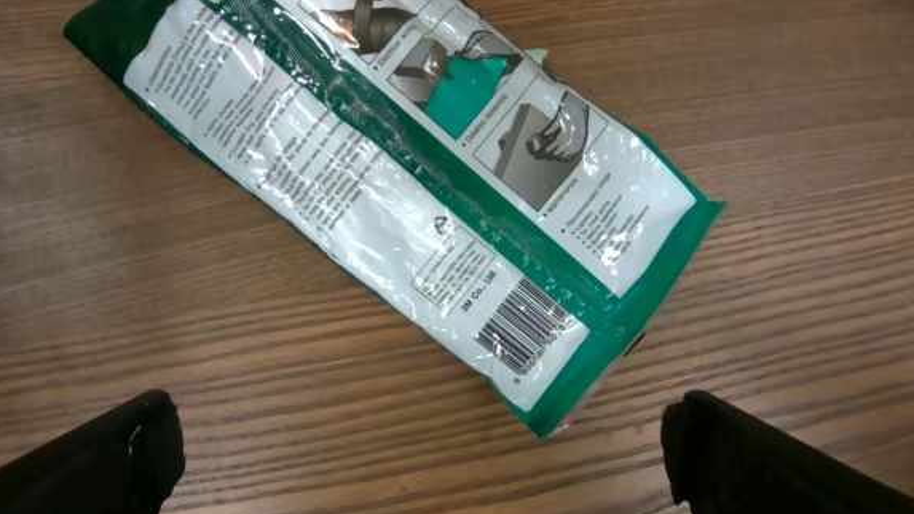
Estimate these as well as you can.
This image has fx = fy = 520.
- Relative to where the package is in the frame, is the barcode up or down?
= down
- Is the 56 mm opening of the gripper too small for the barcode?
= No
